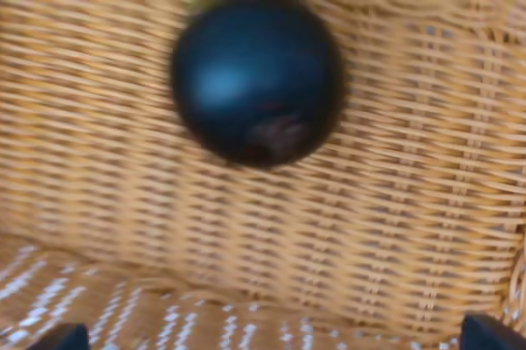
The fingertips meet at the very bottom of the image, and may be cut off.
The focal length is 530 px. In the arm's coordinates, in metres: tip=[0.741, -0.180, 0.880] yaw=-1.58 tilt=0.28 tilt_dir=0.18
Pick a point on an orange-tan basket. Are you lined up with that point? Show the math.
Orange-tan basket: pixel (182, 300)
Spot straight below the gripper: (269, 242)
Error right in the picture ≈ -0.040 m
Error up in the picture ≈ -0.027 m
Picture right, in the arm's axes = (cos(yaw), sin(yaw)) = (cos(-1.58), sin(-1.58)) = (-0.009, -1.000)
Picture up, in the arm's axes = (-sin(yaw), cos(yaw)) = (1.000, -0.009)
Move = error right · picture right + error up · picture up = -0.040 · (-0.009, -1.000) + (-0.027) · (1.000, -0.009) = (-0.027, 0.040) m
Target = tip + move = (0.741, -0.180) + (-0.027, 0.040) = (0.714, -0.140) m
Length of the move = √((-0.027)² + 0.040²) = 0.048 m
Lined up (within 0.02 m)? 0.048 ≥ 0.02, so no
